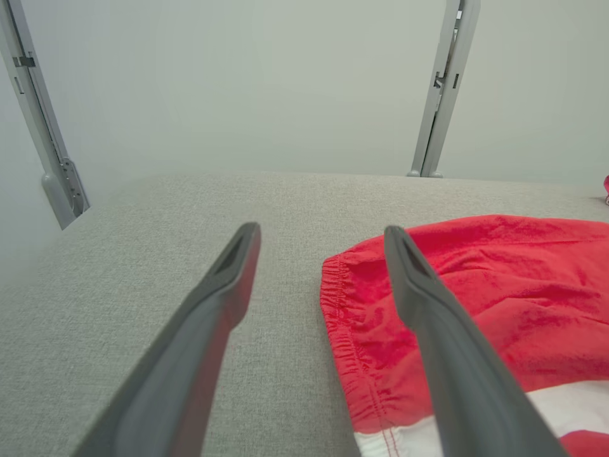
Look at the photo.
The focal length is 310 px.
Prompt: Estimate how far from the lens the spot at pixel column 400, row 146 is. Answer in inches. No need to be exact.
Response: 33

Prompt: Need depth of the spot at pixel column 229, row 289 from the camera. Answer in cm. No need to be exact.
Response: 8

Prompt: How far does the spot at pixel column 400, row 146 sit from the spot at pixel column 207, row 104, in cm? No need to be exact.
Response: 52

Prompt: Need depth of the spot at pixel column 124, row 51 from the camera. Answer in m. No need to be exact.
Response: 0.71

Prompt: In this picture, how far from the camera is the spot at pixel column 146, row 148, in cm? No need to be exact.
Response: 84

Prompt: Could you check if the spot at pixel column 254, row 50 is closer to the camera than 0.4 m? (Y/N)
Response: N

